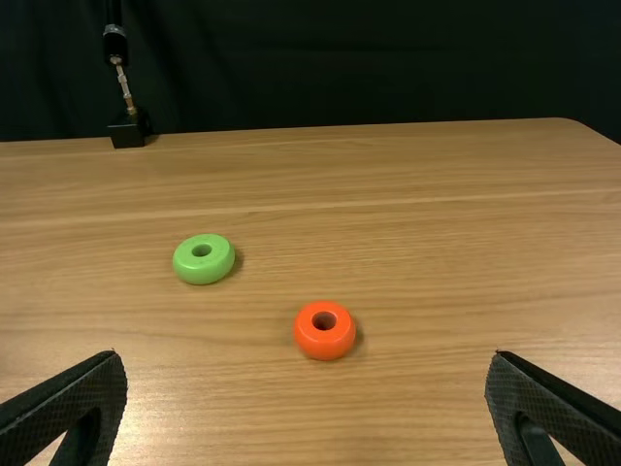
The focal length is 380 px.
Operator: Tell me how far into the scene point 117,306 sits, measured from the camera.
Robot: Approximately 30.5 centimeters
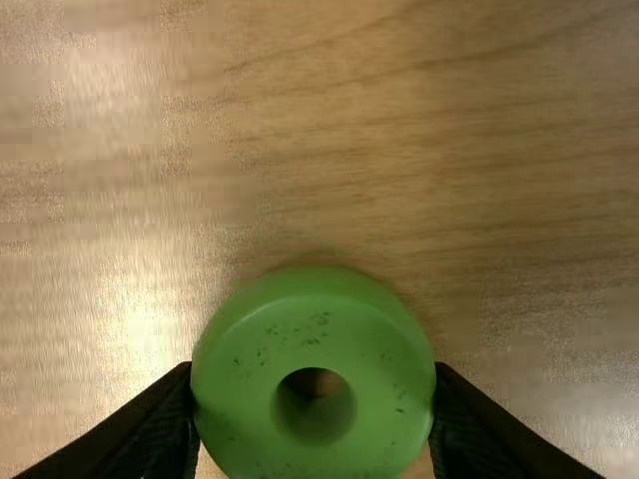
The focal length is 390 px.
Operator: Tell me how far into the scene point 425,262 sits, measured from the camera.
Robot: Approximately 9.3 centimeters
